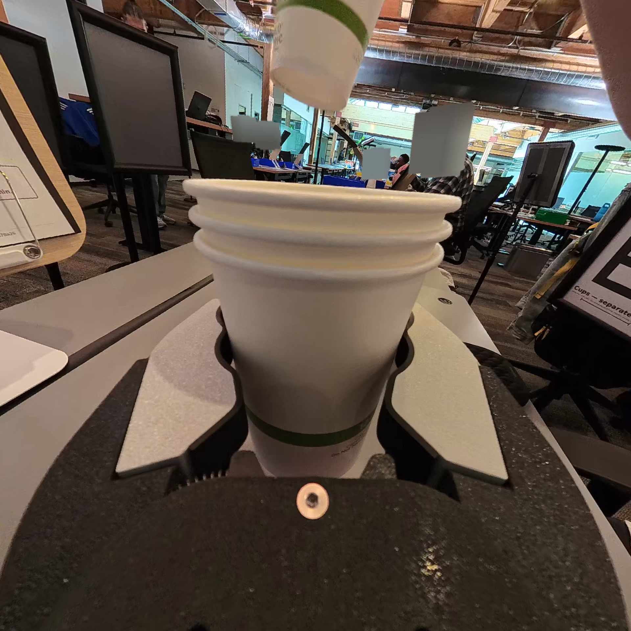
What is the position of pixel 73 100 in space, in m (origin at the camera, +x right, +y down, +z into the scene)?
(-2.291, -2.042, 2.510)

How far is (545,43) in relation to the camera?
411.1cm

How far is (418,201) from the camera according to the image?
6.1 centimetres

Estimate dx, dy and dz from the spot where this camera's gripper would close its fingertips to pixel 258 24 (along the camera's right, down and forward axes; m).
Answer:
(-0.991, -5.081, 4.485)

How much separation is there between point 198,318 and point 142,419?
0.047 metres

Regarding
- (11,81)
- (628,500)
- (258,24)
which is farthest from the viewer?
(258,24)

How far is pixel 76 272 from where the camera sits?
1880 mm

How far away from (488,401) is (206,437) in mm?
76

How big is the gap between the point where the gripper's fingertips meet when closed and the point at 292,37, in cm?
17.9

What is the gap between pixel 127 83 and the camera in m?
0.655

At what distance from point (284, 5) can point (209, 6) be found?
582.6 cm

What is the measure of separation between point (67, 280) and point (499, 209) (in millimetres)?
5362

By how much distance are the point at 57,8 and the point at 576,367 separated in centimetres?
637.8

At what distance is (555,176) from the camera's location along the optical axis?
4.629 ft

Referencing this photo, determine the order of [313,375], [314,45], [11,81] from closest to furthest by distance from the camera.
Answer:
[313,375]
[314,45]
[11,81]

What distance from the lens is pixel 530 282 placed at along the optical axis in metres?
3.449

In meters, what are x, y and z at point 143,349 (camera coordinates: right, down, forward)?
(-0.226, 0.045, 0.348)

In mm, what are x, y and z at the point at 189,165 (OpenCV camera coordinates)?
(-407, -483, 852)

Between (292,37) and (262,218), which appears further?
(292,37)

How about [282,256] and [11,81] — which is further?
[11,81]

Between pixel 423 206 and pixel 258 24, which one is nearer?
pixel 423 206

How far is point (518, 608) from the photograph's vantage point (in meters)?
0.038

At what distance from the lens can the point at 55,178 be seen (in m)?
0.269

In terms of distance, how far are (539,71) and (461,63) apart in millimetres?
1203

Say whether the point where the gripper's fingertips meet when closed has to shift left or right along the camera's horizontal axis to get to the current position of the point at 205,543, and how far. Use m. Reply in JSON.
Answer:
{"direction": "left", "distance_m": 0.017}

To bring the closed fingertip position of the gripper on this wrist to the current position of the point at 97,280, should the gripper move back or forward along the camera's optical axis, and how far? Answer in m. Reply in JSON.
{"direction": "forward", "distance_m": 0.332}

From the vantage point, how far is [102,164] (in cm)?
271.7
